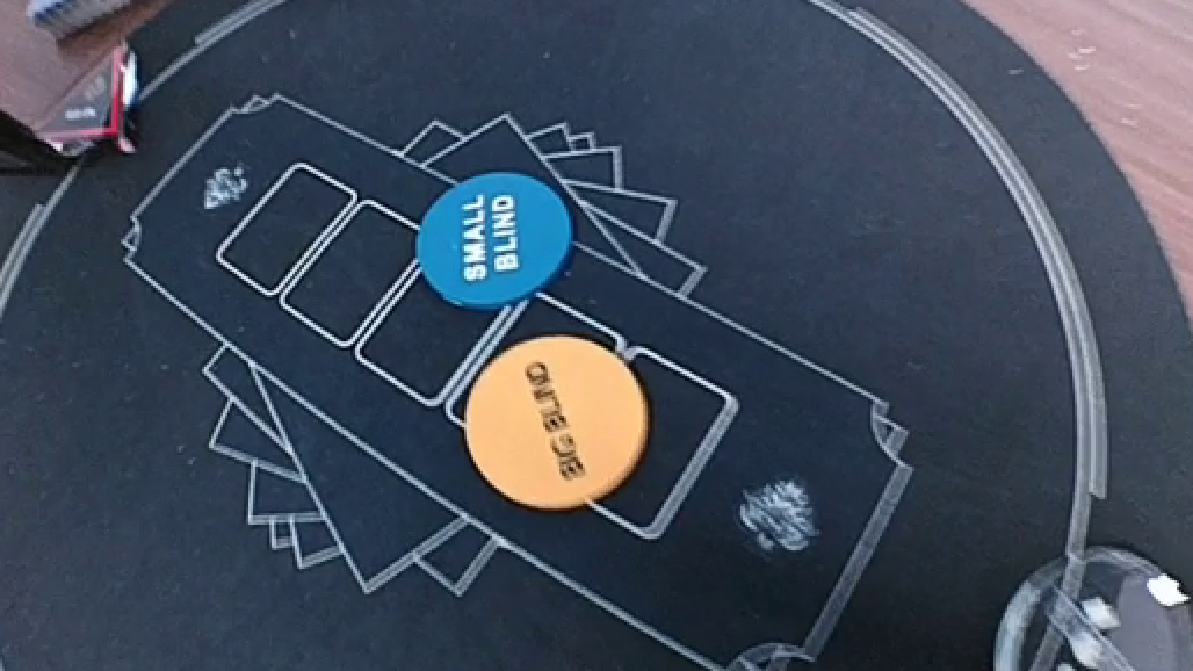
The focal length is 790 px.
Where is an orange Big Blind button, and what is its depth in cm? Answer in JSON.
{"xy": [555, 409], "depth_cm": 21.2}
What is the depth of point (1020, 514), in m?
0.20
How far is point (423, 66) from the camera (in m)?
0.28
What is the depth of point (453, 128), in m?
0.26
